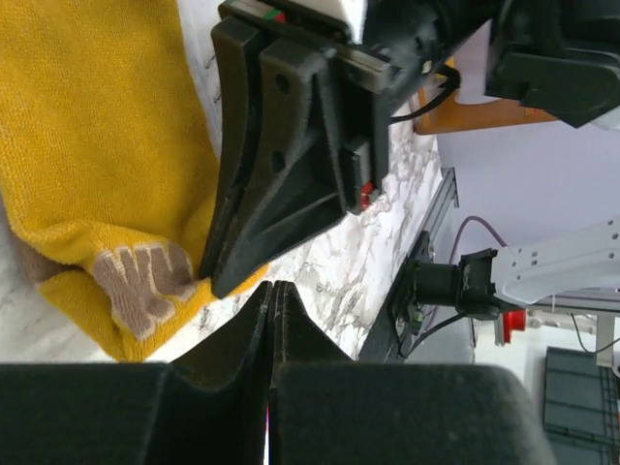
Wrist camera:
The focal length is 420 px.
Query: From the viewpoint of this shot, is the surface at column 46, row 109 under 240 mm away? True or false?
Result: true
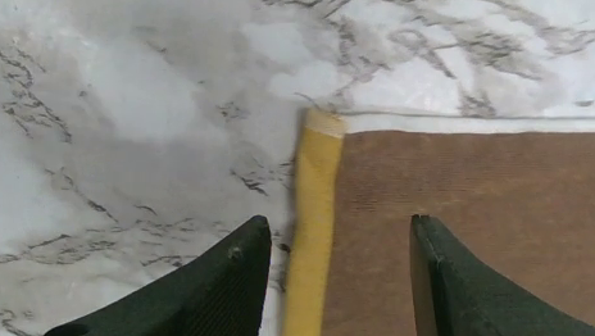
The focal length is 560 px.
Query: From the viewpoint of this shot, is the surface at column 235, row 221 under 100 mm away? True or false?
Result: false
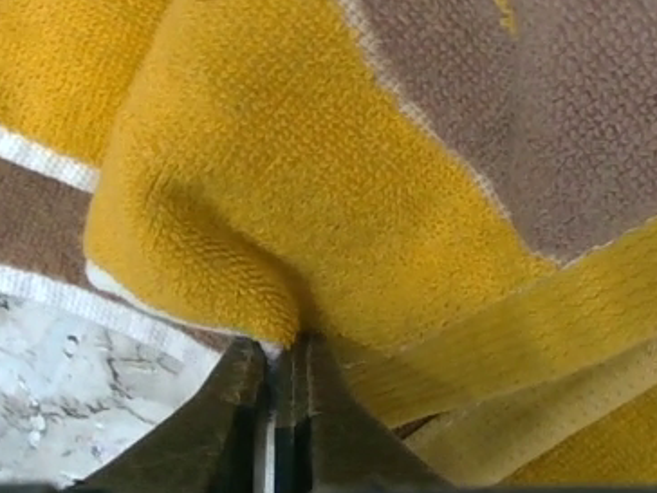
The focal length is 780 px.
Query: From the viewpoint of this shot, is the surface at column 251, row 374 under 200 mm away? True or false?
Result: true
